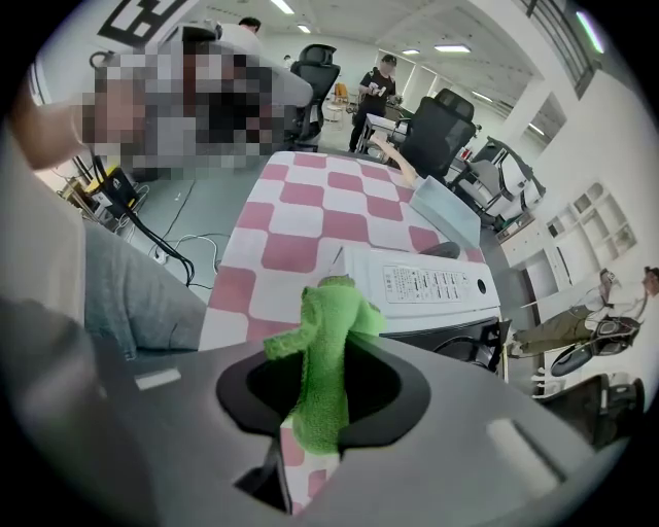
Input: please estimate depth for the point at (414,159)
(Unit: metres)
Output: 1.153 metres
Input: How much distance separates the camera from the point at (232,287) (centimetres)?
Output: 19.7 centimetres
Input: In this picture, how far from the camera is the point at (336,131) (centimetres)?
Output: 266.3 centimetres
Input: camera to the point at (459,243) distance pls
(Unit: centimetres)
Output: 29.5 centimetres
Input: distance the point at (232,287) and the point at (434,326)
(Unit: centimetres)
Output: 25.2 centimetres
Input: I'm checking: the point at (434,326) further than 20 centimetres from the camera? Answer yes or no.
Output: No
